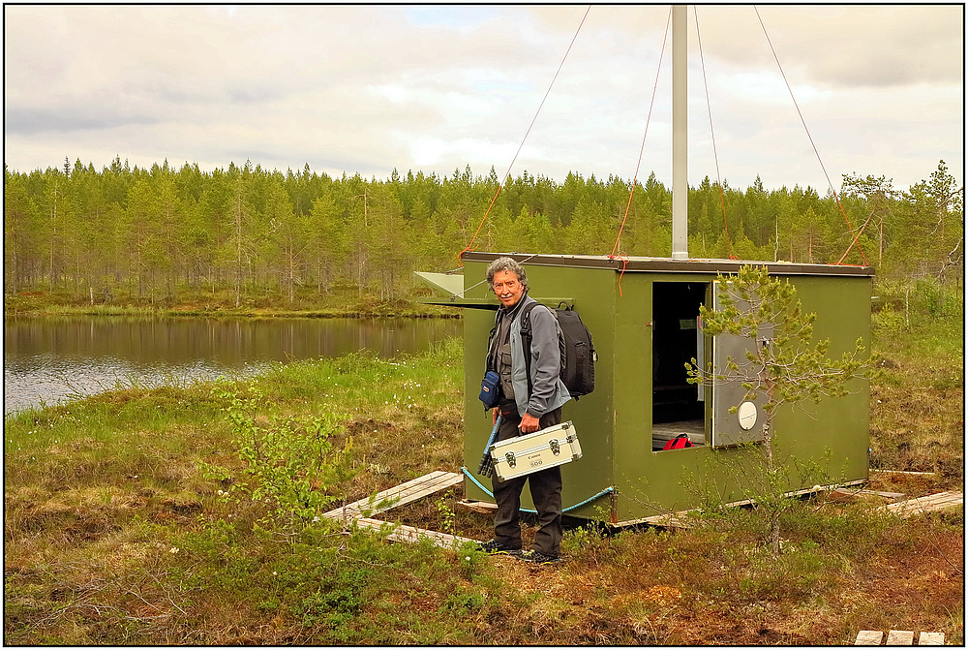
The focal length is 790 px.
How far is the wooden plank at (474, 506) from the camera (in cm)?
721.9
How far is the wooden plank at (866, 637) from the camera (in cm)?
397.5
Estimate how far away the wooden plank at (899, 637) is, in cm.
395.7
